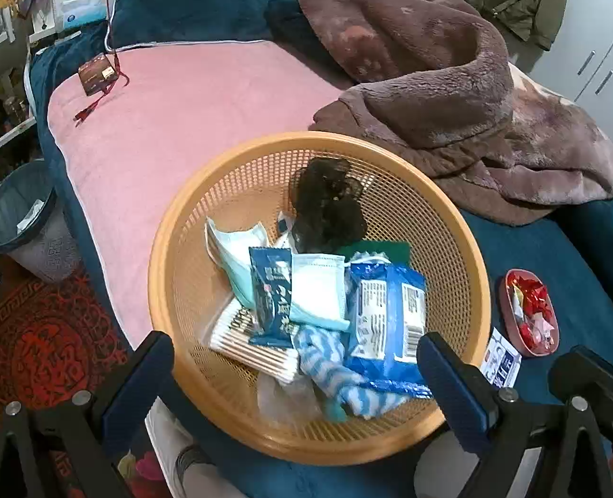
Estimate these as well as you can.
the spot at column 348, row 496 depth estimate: 20.0 cm.
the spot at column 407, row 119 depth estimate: 38.3 cm.
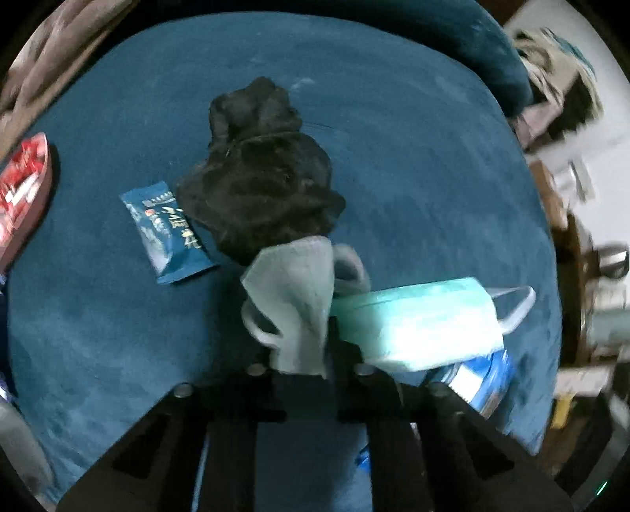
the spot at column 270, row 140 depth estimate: 10.7 cm.
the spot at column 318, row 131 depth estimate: 17.4 cm.
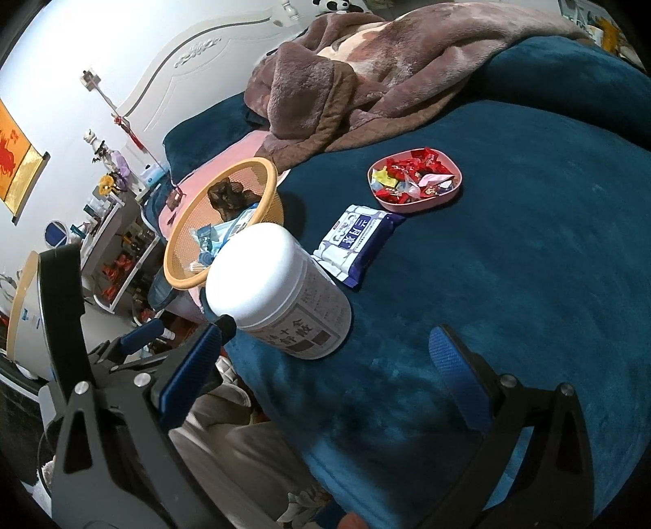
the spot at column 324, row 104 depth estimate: 48.1 cm.
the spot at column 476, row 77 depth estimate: 37.9 cm.
